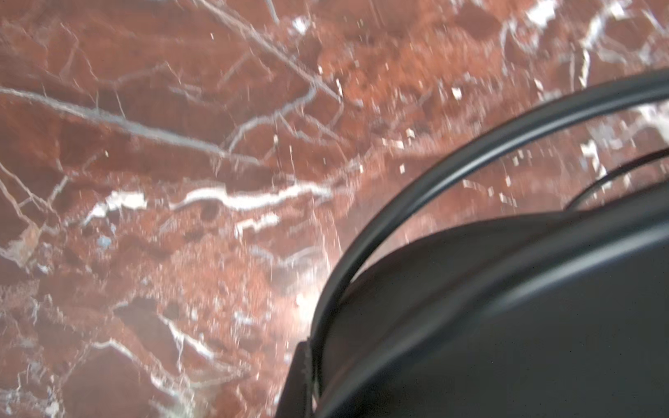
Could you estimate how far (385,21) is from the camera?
0.200m

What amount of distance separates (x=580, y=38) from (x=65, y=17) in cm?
37.8

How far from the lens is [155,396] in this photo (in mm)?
231

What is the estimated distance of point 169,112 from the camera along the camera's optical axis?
0.203 m

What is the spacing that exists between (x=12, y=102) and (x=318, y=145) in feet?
0.781

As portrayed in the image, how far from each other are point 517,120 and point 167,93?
0.225m

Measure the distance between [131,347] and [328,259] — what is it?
0.179 metres

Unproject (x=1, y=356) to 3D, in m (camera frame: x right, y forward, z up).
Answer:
(-0.284, 0.223, -0.117)

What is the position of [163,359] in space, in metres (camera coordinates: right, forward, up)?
(-0.143, 0.227, -0.117)

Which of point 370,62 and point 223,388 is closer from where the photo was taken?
point 370,62

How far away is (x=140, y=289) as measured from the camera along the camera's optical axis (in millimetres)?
219

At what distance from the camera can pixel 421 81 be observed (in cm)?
20.6

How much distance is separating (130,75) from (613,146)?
36.5 cm

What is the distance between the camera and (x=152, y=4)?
0.634 ft

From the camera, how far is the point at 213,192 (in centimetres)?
21.1

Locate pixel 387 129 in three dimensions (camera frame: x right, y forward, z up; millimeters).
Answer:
(39, 209, 56)

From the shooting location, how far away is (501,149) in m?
0.066

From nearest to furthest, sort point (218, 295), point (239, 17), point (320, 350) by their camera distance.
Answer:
1. point (320, 350)
2. point (239, 17)
3. point (218, 295)

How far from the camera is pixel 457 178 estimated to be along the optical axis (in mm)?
71

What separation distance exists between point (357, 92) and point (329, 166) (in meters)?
0.055

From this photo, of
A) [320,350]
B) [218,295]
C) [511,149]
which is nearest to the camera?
[511,149]

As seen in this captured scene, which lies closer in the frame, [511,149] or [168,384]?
[511,149]

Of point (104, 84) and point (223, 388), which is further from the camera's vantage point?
point (223, 388)
